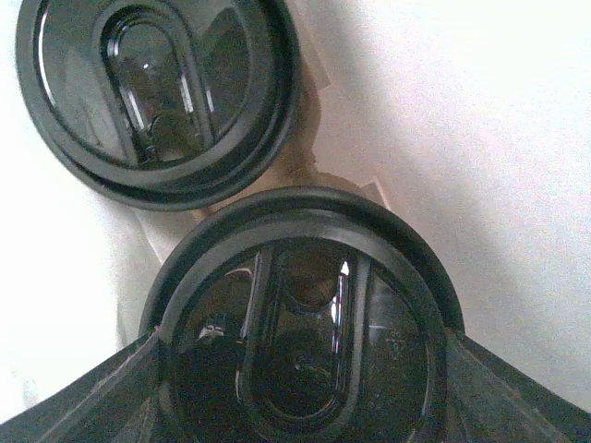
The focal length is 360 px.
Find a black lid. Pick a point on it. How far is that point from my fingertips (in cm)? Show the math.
Where the fingertips would meet: at (302, 348), depth: about 9.6 cm
Black lid: at (302, 334), depth: about 9.4 cm
Ahead = object depth - fingertip depth = 9.4 - 9.6 = -0.2 cm
Right of the fingertips: about 0.0 cm
Down from the fingertips: about -0.4 cm
Straight-line distance = sqrt(ahead^2 + right^2 + down^2) = sqrt((-0.2)^2 + 0.0^2 + (-0.4)^2) = 0.4 cm
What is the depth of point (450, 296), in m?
0.10
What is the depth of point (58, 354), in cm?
17.4
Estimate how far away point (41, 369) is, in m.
0.17
